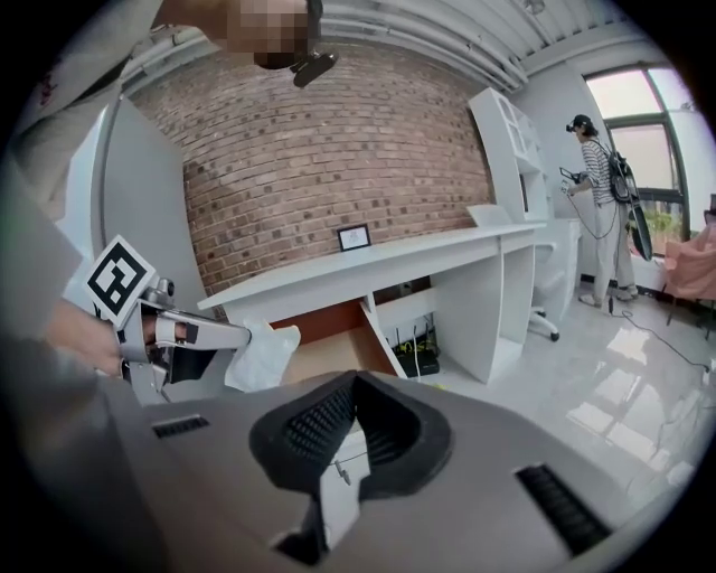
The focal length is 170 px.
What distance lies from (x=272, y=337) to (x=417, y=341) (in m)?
1.053

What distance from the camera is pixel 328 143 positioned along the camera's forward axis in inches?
29.42

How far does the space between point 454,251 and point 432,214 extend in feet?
2.384

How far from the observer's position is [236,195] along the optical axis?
2.219 ft

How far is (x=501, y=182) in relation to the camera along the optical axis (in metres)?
0.997

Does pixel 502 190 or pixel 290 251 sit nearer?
pixel 290 251

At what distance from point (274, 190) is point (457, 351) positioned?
4.294 ft

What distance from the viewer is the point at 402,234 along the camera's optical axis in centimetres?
98.1

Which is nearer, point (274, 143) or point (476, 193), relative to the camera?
point (274, 143)

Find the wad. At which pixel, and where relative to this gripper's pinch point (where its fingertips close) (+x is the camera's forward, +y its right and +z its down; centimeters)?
[265,351], offset (7.4, -10.4, 2.4)

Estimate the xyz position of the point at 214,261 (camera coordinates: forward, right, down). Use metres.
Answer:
(0.707, -0.740, -0.135)

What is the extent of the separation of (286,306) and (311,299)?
53 millimetres

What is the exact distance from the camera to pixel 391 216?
937 millimetres

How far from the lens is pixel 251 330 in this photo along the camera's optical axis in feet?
0.617

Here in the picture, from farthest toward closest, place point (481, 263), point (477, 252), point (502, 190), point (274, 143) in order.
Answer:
point (502, 190) > point (274, 143) > point (481, 263) > point (477, 252)

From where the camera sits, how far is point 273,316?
1.088 ft

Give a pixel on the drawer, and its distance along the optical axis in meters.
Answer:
(336, 347), 0.453 meters

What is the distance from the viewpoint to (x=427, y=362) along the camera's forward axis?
889mm

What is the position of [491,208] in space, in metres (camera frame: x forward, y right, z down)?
(0.994, 0.980, -0.582)
